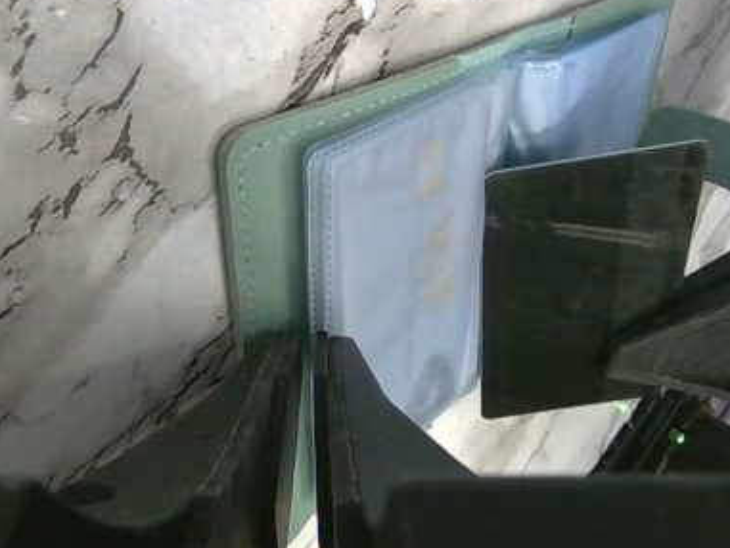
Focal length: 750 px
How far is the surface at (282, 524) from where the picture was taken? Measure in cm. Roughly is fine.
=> approximately 14 centimeters
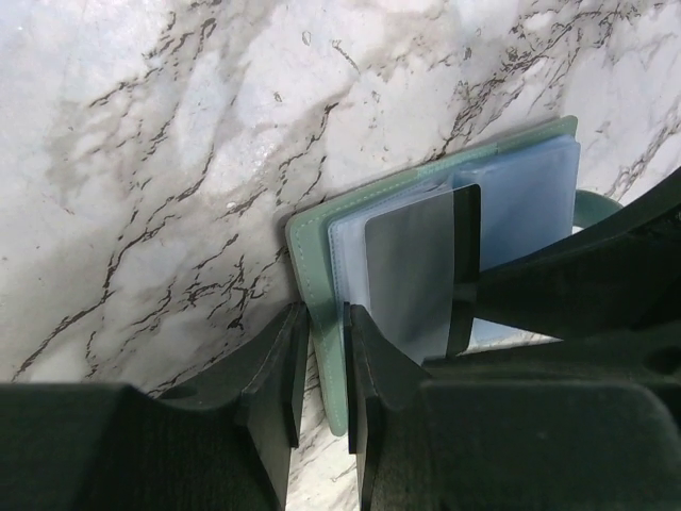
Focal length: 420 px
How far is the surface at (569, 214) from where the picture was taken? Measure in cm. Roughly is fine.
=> approximately 21 centimeters
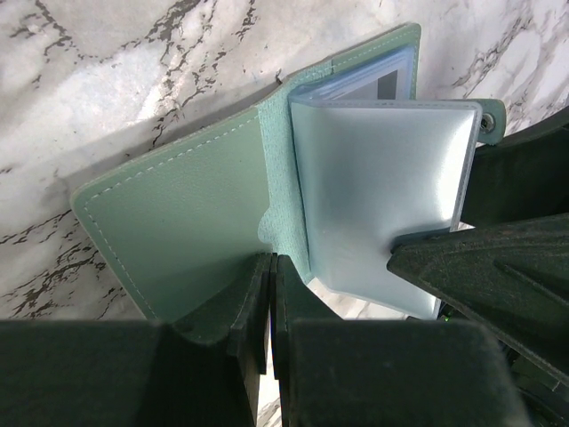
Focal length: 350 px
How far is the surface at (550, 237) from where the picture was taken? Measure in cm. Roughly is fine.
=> approximately 11 centimeters
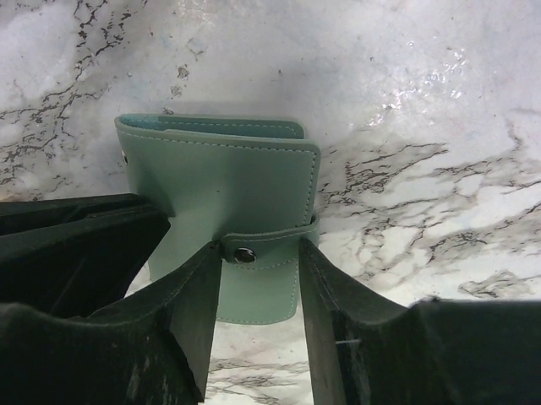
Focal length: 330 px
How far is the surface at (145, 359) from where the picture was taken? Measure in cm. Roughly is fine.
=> approximately 6 centimeters
